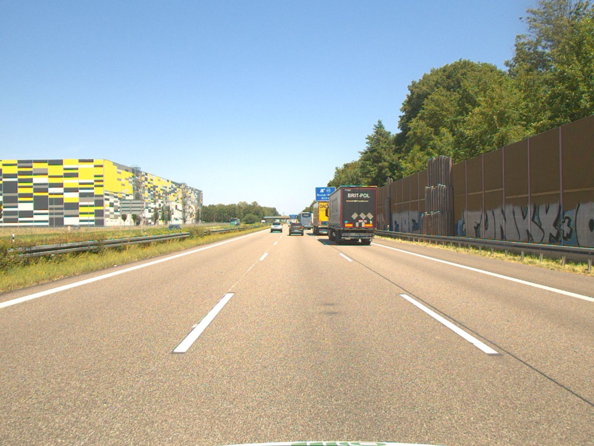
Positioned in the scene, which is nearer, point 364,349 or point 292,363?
point 292,363

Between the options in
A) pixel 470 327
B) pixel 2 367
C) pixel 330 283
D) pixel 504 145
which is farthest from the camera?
pixel 504 145

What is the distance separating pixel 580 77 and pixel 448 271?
15.2 meters

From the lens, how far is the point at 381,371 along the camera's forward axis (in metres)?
6.28

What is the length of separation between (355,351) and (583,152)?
76.7 feet

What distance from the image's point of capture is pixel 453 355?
23.0 ft

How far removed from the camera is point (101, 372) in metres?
6.31

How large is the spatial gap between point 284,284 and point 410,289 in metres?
3.23

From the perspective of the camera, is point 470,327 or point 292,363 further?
point 470,327

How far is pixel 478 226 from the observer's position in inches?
1655

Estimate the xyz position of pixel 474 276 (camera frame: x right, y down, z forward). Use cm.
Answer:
(522, 150, 1760)

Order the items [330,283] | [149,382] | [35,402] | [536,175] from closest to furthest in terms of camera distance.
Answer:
1. [35,402]
2. [149,382]
3. [330,283]
4. [536,175]

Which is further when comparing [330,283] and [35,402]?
[330,283]

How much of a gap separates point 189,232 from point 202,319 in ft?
118

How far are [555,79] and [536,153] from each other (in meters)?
3.87

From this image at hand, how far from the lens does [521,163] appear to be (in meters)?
34.0

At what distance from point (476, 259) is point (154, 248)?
657 inches

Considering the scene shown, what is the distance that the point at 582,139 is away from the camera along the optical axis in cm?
2670

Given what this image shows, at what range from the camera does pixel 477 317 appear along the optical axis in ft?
32.4

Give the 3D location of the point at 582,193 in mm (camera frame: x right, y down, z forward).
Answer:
(12882, -1261, 26821)

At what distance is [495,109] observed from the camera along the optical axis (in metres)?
41.3

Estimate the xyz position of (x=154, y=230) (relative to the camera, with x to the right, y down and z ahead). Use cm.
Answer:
(-854, 46, 3604)

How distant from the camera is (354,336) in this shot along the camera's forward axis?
821cm
